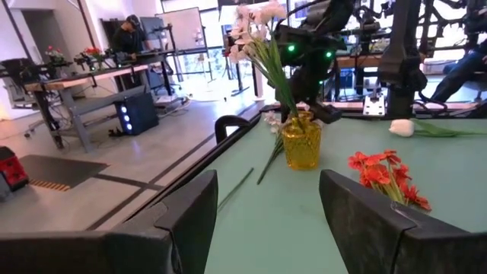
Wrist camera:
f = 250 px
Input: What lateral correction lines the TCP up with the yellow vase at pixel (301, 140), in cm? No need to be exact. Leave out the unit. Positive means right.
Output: 9
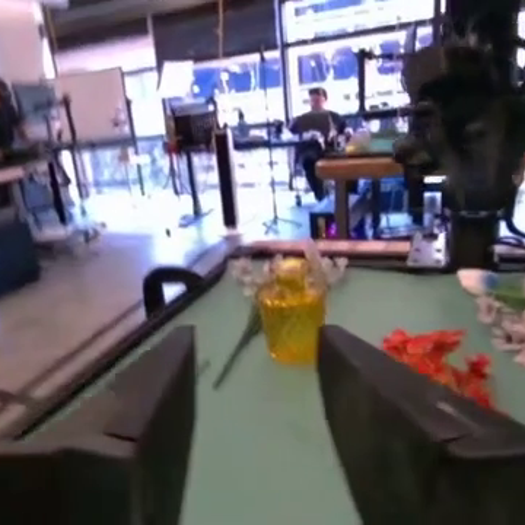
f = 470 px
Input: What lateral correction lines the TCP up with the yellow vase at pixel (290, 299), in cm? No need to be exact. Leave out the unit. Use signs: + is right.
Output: 7
